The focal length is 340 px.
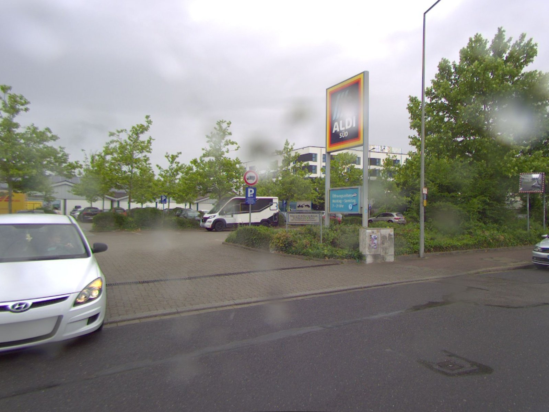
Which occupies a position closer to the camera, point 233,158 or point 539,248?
point 539,248

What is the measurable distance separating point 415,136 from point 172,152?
31.7m

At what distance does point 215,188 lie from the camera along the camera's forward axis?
97.7 ft

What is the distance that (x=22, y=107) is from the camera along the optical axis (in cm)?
2437

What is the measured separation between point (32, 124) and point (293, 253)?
21.5 meters

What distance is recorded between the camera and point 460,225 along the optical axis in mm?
14891

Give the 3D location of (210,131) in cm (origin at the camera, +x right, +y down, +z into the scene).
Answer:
(-581, -648, 3110)

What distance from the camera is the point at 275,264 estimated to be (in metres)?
9.41

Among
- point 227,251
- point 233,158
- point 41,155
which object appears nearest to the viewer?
point 227,251

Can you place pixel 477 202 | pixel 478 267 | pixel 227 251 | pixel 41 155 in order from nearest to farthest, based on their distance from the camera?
pixel 478 267, pixel 227 251, pixel 477 202, pixel 41 155

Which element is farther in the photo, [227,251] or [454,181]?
[454,181]

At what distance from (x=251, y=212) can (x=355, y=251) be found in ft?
57.6

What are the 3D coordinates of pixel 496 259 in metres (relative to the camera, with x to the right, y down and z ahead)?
(7.43, 1.72, 10.90)

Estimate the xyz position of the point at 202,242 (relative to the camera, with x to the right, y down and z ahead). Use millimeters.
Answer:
(-2869, 1419, 13800)

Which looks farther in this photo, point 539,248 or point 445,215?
point 445,215

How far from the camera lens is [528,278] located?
804 centimetres

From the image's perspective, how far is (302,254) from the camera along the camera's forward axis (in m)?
10.6

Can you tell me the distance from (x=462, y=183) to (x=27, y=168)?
2391cm

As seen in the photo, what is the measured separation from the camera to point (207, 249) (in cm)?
1180

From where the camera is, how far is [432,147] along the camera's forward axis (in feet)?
63.2

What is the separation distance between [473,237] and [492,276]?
575 centimetres

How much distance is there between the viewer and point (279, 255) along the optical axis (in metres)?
10.6

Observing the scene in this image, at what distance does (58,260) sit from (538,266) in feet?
40.4
